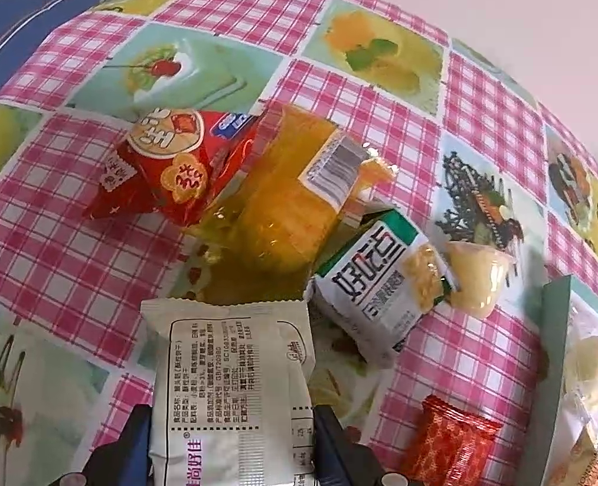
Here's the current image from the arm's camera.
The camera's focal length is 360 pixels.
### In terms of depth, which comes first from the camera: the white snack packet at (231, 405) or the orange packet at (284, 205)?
white snack packet

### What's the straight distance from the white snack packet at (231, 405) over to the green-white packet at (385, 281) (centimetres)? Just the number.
9.6

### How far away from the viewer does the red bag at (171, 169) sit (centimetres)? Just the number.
13.4

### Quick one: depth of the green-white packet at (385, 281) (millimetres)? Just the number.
166

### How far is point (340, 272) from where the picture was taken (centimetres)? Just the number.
16.2

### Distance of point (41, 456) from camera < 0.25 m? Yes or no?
yes

